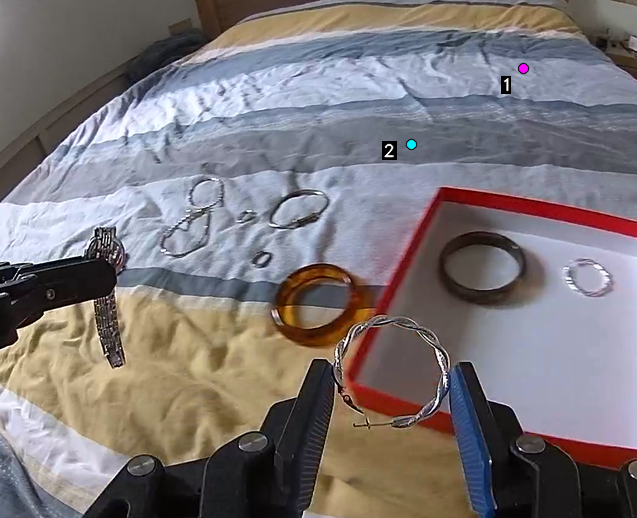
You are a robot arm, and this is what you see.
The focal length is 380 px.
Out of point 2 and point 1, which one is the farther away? Point 1
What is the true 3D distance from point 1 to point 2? Approx. 48.3 centimetres
